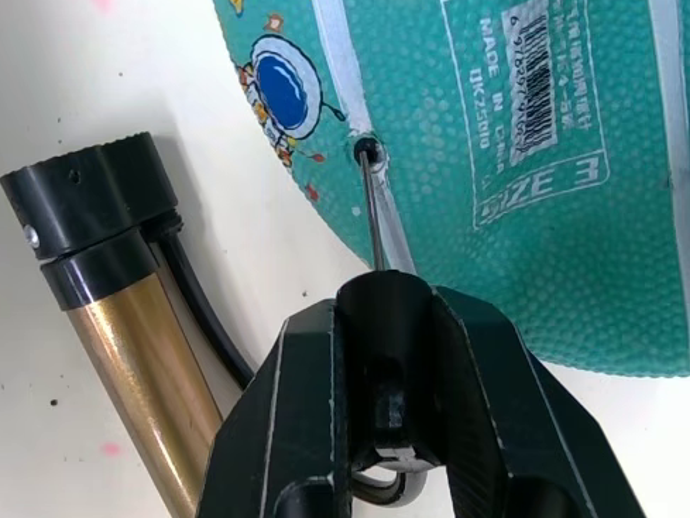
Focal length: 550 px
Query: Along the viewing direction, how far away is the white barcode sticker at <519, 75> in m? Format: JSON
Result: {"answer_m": 0.115}
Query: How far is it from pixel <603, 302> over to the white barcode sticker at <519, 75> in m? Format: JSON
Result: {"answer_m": 0.053}
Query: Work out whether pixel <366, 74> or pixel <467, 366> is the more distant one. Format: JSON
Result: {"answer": "pixel <366, 74>"}
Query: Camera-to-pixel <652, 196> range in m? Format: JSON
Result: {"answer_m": 0.118}
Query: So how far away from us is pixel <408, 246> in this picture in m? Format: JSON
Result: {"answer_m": 0.123}
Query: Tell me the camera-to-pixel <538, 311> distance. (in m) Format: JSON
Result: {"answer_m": 0.128}
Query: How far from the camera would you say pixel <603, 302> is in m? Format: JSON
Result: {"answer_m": 0.125}
